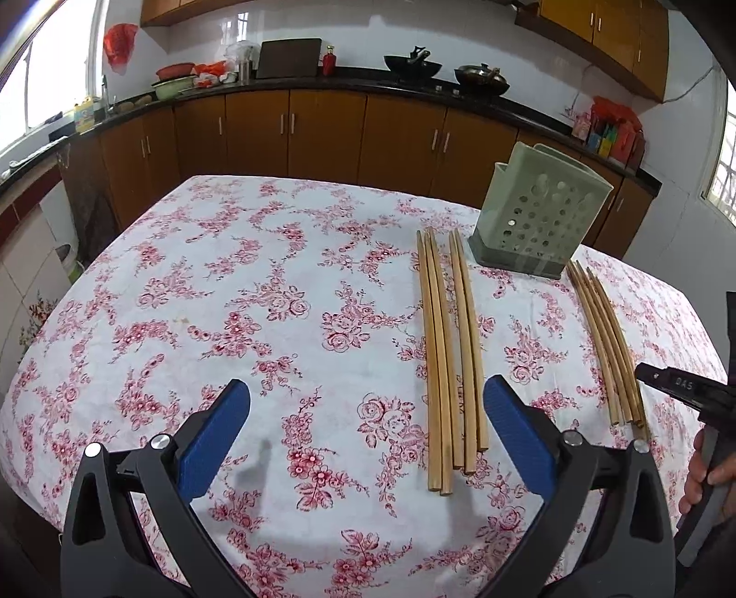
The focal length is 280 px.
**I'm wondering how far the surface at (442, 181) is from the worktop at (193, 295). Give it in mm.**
1389 mm

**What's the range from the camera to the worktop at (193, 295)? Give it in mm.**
214 mm

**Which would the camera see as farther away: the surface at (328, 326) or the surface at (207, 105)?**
the surface at (207, 105)

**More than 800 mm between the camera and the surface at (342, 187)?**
nope

